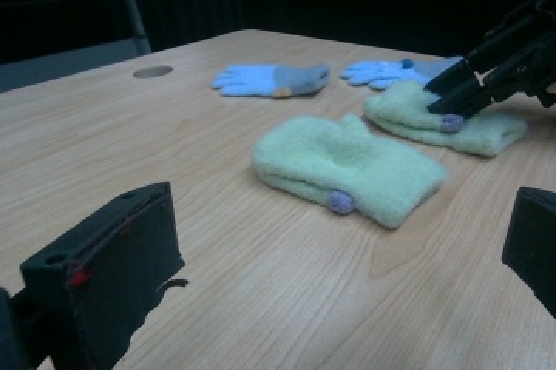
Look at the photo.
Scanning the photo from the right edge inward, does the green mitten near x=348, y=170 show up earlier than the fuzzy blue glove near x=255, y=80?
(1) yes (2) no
(1) yes
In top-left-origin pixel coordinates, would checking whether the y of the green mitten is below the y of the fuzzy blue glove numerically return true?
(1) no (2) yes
(1) no
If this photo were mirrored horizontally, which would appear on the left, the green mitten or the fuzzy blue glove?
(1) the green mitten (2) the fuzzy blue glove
(1) the green mitten
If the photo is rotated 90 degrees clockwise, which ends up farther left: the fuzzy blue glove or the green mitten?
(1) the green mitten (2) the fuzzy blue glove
(1) the green mitten
